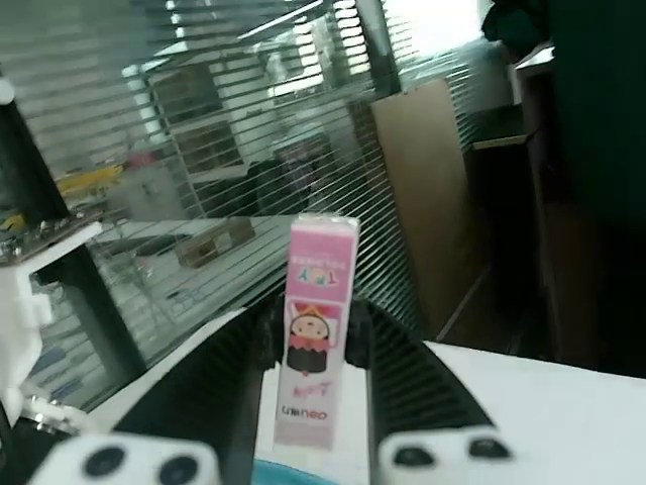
distance from camera to the surface at [479, 271] ... 1.647 m.
distance from camera to the surface at [394, 271] ... 1.270 m.
distance from camera to the surface at [104, 356] ... 0.739 m.
distance from camera to the surface at [492, 100] ... 1.757 m.
